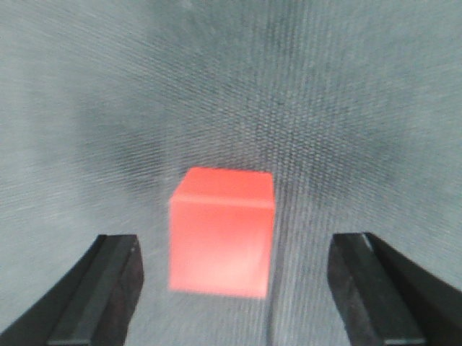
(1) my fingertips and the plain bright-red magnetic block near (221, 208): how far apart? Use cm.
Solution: Approximately 1.7 cm.
